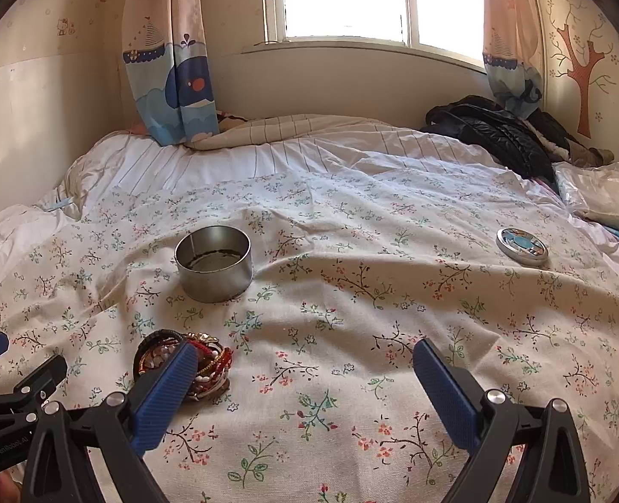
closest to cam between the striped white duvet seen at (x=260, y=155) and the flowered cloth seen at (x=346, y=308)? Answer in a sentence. Of the striped white duvet seen at (x=260, y=155) and the flowered cloth seen at (x=346, y=308), the one in front from the camera's view is the flowered cloth.
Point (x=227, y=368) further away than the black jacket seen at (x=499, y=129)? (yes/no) No
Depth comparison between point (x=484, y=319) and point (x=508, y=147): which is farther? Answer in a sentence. Between point (x=508, y=147) and point (x=484, y=319), the one that lies farther from the camera is point (x=508, y=147).
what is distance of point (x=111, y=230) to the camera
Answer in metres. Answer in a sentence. Point (x=111, y=230) is at a depth of 0.42 m.
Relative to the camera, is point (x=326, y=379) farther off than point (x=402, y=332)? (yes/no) No
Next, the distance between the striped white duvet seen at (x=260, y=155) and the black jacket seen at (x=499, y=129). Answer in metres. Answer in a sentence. The distance from the striped white duvet seen at (x=260, y=155) to the black jacket seen at (x=499, y=129) is 0.85 m.
